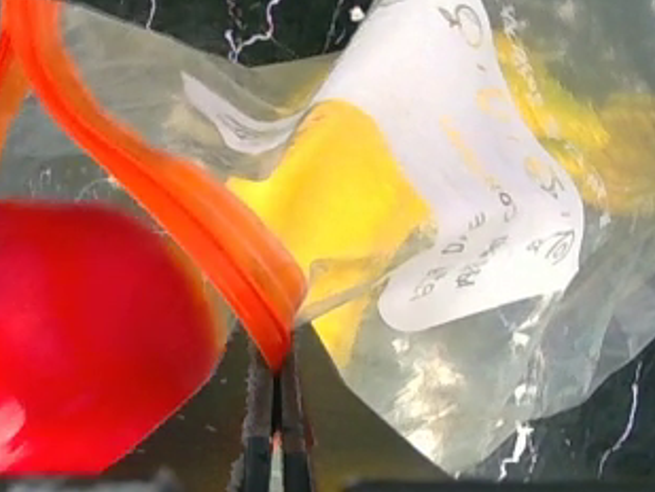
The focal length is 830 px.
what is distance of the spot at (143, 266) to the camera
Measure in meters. 0.155 meters from the camera.
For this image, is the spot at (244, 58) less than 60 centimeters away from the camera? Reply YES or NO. YES
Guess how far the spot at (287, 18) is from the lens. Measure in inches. Roughly 14.9 inches from the viewpoint.
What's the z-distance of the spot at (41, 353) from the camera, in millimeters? Looks like 140 millimeters.
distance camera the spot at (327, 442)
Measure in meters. Somewhere near 0.089 meters.
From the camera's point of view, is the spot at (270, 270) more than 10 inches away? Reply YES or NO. NO
